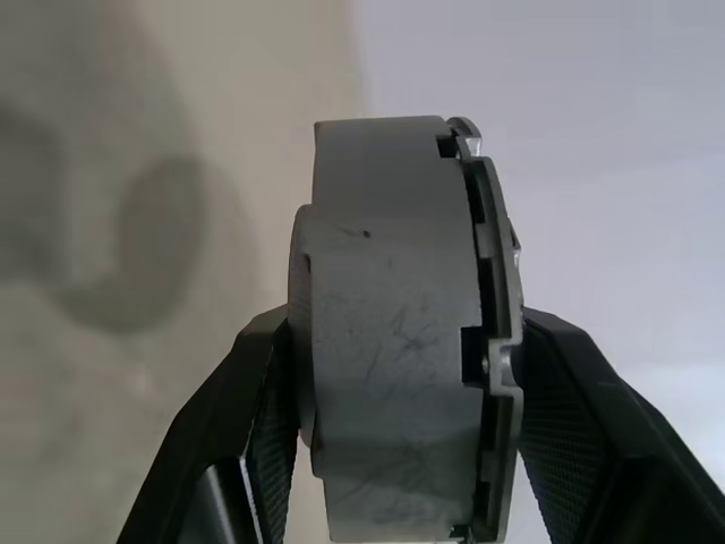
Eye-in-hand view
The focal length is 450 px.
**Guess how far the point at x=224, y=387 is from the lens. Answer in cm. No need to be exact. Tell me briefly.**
Maybe 7 cm.

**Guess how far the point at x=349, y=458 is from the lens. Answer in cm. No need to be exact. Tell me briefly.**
Maybe 8 cm.

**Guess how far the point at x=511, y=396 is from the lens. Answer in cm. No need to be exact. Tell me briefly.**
Maybe 7 cm.

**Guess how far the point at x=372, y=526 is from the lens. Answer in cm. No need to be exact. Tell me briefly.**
Maybe 8 cm.

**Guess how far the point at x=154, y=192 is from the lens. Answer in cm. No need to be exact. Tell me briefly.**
Maybe 17 cm.

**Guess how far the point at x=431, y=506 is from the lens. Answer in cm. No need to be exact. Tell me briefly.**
Maybe 8 cm.

